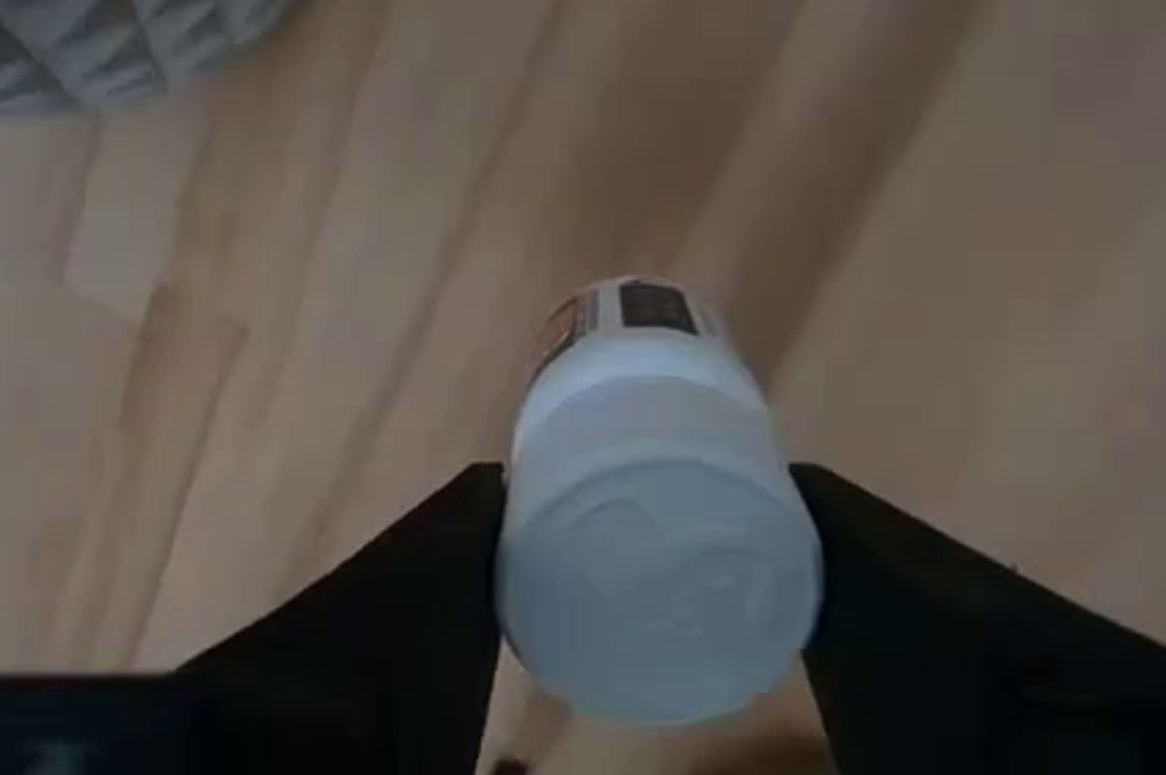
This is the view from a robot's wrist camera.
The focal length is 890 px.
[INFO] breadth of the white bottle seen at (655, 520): 0.030 m
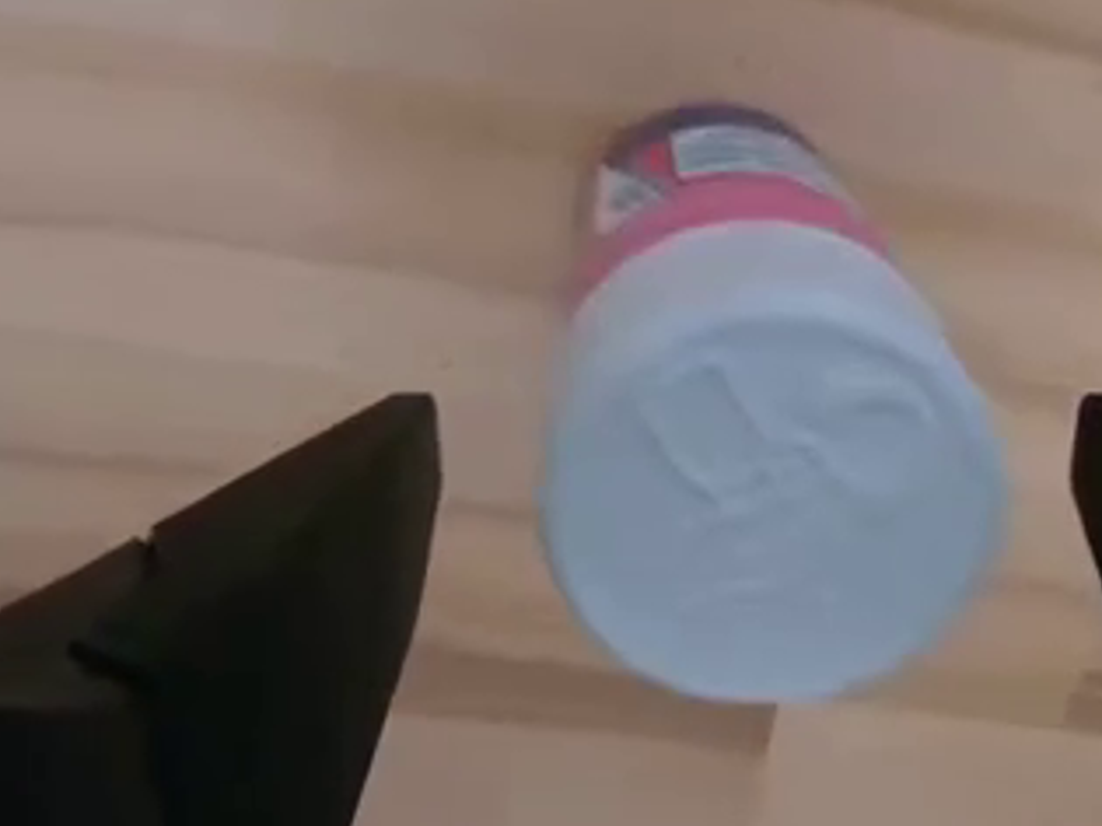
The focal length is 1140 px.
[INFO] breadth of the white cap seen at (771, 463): 0.039 m
